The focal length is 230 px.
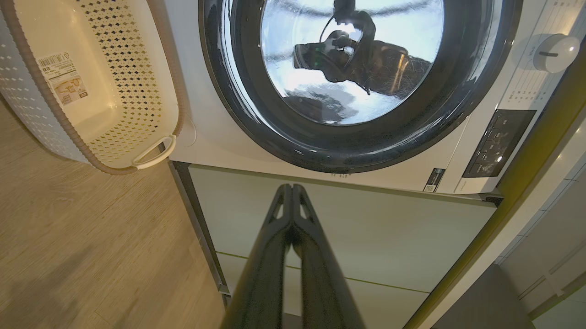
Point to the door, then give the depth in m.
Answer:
(348,146), 0.458 m

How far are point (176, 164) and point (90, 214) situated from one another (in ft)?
0.820

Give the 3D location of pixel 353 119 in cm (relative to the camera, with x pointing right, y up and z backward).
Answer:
(12.2, 8.1, -45.4)

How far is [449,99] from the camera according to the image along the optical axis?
37.3 centimetres

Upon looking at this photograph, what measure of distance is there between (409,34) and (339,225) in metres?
0.478

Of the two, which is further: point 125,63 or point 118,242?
point 118,242

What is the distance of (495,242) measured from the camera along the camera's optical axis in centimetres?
52.3

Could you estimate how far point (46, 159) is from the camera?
14.24 inches

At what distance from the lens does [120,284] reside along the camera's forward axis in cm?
54.1

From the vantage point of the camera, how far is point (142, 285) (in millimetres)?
615

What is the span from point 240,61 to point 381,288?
32.63 inches

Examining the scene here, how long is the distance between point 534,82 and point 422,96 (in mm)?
177

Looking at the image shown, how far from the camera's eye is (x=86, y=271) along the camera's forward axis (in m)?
0.451

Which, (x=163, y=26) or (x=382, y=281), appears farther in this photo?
(x=382, y=281)

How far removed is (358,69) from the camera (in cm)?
41.0

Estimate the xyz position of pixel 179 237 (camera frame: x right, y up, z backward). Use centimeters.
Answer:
(-39.3, -27.0, -76.6)

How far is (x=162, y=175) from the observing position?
654 mm

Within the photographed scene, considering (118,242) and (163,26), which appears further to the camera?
(118,242)
